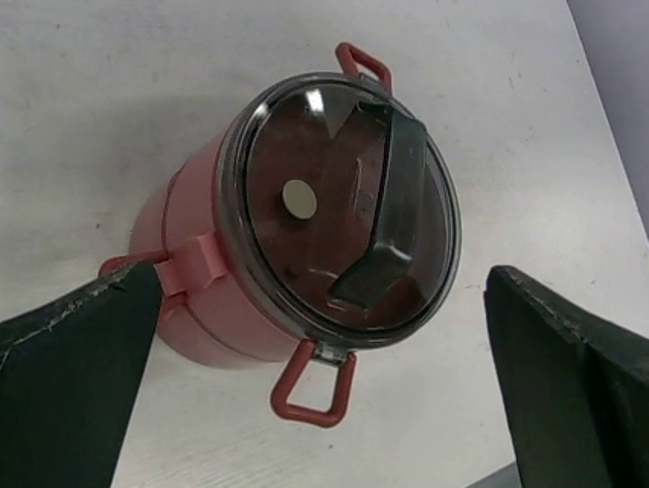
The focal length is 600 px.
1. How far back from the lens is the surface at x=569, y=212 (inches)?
Approximately 26.2 inches.
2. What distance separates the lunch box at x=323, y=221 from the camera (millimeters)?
Approximately 301 millimeters.
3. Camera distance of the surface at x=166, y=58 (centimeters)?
Approximately 43.2 centimeters.
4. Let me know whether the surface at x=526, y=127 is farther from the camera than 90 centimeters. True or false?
False.
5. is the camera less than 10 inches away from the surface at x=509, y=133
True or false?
False.
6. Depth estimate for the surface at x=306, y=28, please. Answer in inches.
Approximately 20.2 inches.
